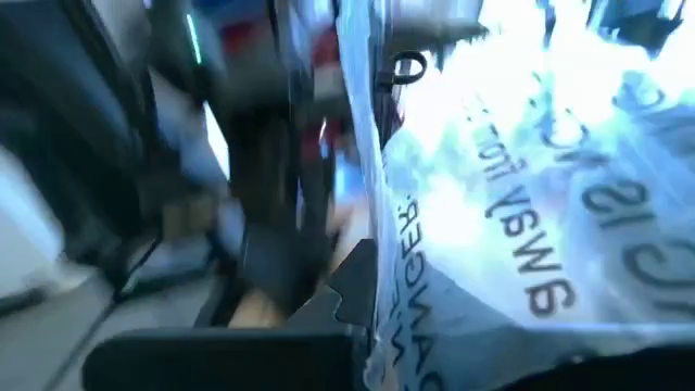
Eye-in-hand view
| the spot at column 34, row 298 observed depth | 234.7 centimeters |
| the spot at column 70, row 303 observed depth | 221.1 centimeters |
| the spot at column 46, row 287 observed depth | 234.6 centimeters |
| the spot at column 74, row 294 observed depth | 228.2 centimeters |
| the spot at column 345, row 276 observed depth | 7.7 centimeters |
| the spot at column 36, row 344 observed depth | 194.0 centimeters |
